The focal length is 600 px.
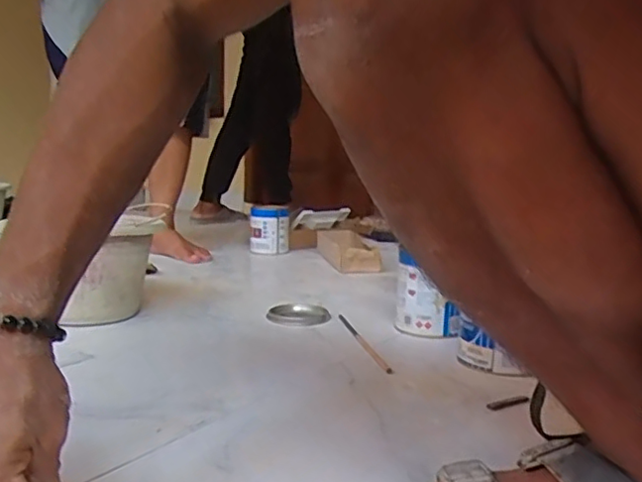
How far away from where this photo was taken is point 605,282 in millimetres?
249

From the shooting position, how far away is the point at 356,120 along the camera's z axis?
0.232 m

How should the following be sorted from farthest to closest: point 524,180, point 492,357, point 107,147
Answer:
point 492,357 → point 107,147 → point 524,180

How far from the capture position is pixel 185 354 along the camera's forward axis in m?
0.798

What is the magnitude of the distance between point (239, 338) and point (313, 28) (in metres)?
0.703

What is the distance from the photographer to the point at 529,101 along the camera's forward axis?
21.8cm

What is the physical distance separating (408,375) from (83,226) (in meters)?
0.477

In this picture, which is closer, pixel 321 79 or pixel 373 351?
pixel 321 79

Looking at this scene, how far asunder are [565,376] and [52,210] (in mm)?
295

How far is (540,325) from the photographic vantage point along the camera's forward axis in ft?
0.976

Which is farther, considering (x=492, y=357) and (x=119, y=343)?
(x=119, y=343)

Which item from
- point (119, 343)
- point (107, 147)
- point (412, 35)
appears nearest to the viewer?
point (412, 35)

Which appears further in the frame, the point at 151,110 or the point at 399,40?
the point at 151,110

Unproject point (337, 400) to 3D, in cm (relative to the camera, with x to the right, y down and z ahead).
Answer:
(1.7, 17.2, 64.4)

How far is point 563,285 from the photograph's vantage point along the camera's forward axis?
0.253 meters

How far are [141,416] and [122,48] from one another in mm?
374

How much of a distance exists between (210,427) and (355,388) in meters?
0.190

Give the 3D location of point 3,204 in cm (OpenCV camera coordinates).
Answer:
(-100.1, -11.4, 186.1)

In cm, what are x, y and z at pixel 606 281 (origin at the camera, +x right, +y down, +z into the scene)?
(11.4, 1.6, 24.9)

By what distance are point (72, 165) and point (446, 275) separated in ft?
0.703

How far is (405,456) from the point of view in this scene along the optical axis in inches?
20.74

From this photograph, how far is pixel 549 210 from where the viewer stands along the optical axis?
235 mm

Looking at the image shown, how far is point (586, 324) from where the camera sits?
273 millimetres
